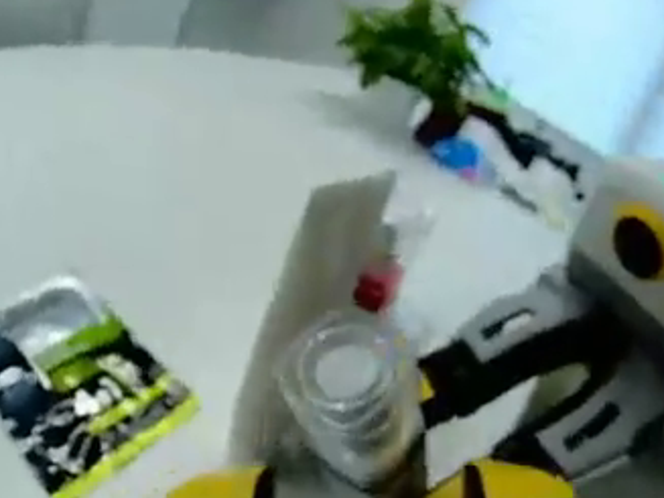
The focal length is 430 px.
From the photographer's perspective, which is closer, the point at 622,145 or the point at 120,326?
the point at 120,326

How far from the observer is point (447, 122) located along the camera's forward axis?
39.71 inches

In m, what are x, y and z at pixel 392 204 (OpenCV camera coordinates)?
(0.091, -0.067, 0.642)

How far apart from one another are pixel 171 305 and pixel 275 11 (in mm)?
2914

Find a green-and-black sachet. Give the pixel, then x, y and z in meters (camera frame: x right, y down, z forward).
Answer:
(80,383), at (-0.160, 0.080, 0.229)

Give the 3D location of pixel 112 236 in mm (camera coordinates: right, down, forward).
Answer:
(-199, -14, 355)

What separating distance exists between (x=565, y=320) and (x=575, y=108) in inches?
87.50

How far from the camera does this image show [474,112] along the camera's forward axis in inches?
41.24

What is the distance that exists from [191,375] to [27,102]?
0.548 m

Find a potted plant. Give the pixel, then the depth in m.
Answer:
(419, 47), 0.920 m

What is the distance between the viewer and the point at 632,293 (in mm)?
130

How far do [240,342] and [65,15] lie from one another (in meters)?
1.094

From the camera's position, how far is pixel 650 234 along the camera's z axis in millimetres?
114

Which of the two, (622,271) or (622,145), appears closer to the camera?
(622,271)

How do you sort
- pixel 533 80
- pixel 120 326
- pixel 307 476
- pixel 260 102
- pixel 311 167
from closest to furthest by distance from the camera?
pixel 307 476
pixel 120 326
pixel 311 167
pixel 260 102
pixel 533 80

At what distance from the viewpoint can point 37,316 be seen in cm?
25.3

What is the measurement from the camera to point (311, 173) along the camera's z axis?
62.7 centimetres

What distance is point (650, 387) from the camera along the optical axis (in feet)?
0.396

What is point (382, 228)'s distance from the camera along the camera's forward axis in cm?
19.0
